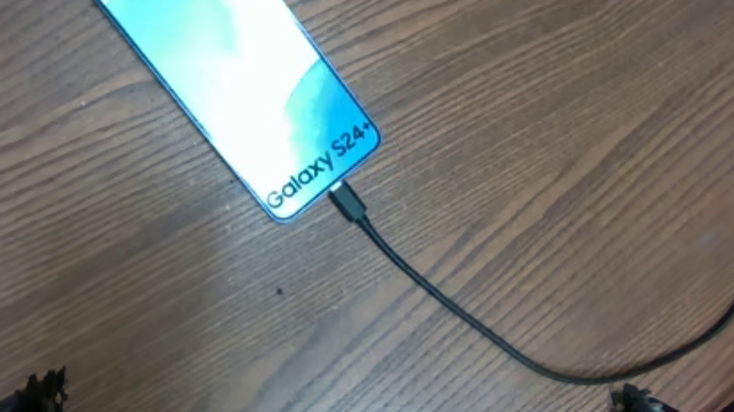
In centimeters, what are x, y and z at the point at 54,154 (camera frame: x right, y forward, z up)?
(-15.5, 28.2, 2.6)

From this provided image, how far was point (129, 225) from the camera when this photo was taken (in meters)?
0.292

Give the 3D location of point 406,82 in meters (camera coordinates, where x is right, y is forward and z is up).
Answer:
(0.022, 0.333, 0.070)

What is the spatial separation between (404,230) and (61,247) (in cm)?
18.1

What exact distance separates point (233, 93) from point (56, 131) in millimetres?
89

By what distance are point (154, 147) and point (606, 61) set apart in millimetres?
277

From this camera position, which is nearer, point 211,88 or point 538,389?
point 211,88

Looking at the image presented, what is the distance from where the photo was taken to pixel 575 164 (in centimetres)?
36.6

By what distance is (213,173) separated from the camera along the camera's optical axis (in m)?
0.304

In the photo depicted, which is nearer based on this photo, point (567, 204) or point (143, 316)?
point (143, 316)

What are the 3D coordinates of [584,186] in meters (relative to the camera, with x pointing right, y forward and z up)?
(0.136, 0.368, 0.012)

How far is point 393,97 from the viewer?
33.1cm

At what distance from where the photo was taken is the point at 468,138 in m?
0.345

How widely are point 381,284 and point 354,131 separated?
0.088 metres

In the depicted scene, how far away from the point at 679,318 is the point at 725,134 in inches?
5.03

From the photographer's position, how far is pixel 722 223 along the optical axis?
399 millimetres

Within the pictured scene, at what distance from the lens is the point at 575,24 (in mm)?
364

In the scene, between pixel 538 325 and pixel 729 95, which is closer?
pixel 538 325

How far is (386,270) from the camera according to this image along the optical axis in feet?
1.089

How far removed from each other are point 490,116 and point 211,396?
8.83 inches

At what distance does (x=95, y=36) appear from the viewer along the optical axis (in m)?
0.286

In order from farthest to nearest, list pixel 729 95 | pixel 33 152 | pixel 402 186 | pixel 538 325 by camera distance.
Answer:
pixel 729 95
pixel 538 325
pixel 402 186
pixel 33 152

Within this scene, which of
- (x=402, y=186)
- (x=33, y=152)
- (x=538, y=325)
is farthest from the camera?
(x=538, y=325)
